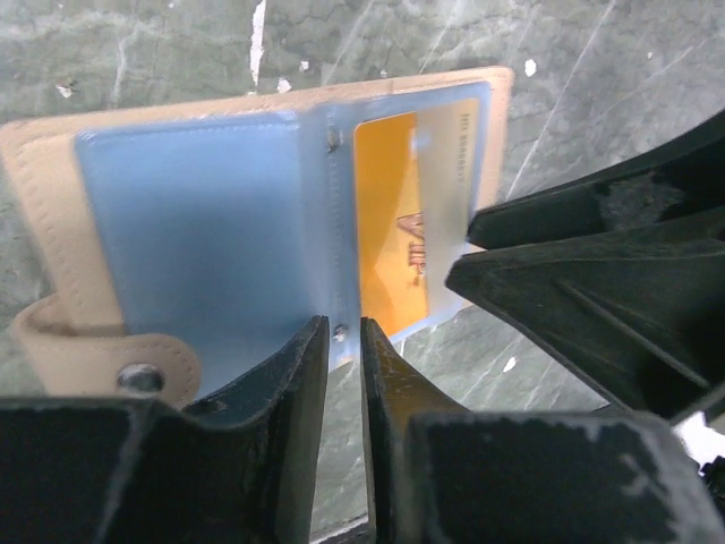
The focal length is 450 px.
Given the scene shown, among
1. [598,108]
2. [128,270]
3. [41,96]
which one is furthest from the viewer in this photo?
[598,108]

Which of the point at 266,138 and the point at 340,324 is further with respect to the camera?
the point at 340,324

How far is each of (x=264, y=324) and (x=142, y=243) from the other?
42mm

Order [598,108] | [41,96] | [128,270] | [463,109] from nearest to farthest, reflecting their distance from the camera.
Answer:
[41,96] < [128,270] < [463,109] < [598,108]

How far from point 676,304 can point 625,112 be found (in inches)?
6.10

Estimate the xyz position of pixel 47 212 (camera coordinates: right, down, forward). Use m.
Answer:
(-0.075, -0.015, 0.105)

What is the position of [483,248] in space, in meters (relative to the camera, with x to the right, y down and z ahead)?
(0.053, -0.011, 0.192)

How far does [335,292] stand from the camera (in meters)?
0.147

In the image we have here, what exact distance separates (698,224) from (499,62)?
0.097 m

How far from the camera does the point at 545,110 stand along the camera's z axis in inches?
7.76

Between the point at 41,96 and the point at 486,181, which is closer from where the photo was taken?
the point at 41,96

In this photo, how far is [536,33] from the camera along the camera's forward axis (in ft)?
0.580

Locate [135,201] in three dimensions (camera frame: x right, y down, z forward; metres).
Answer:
(-0.058, -0.019, 0.113)

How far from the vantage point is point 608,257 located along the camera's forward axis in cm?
12.7

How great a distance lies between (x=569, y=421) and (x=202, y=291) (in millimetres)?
114

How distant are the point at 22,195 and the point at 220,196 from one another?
0.045 m

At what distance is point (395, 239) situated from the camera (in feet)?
0.503

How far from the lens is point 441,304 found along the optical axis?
19.4cm

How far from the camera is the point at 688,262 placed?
0.385ft

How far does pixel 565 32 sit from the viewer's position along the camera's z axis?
0.611 ft

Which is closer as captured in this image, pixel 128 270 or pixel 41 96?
pixel 41 96

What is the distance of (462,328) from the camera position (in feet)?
0.720
